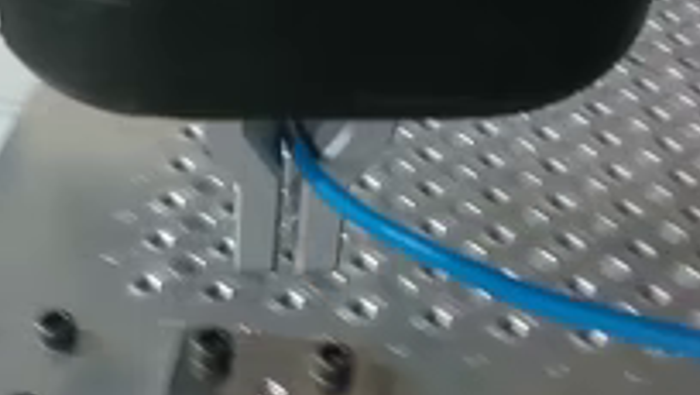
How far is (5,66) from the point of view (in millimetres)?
1524

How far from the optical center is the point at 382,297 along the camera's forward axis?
294 mm

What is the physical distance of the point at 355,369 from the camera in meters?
0.263

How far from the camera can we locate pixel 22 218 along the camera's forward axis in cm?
30.6

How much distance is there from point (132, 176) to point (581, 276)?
139 millimetres

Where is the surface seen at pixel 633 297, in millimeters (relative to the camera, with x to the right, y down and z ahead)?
(78, 28, 305)

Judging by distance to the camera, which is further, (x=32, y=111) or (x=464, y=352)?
(x=32, y=111)

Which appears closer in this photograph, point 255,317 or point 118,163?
point 255,317

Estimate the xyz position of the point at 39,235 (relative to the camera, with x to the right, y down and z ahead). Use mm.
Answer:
(-92, 11, 300)

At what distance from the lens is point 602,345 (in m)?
0.288

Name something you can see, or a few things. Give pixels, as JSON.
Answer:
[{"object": "blue cable", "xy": [657, 331]}]

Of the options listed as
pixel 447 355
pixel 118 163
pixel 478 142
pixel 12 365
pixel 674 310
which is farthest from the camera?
pixel 478 142

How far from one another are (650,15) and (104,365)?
29.3cm

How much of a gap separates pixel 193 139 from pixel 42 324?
0.105 meters

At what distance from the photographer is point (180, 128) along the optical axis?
35.7cm

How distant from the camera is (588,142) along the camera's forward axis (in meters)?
0.369

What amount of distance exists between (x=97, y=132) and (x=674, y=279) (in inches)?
7.32

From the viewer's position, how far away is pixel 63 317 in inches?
10.47
